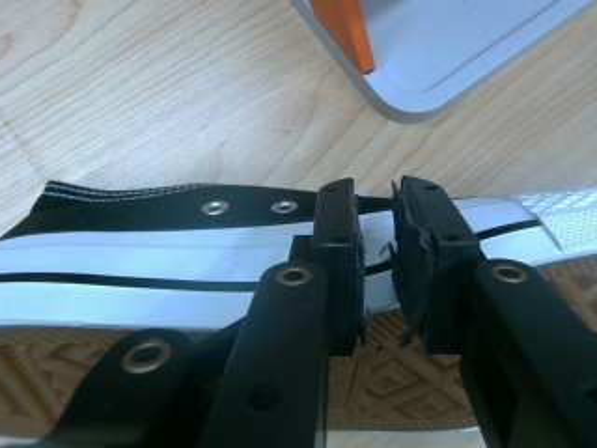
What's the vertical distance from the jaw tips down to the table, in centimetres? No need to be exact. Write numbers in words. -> Seven centimetres.
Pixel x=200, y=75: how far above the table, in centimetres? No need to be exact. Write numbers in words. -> Zero centimetres.
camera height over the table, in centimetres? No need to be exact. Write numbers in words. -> Eighteen centimetres.
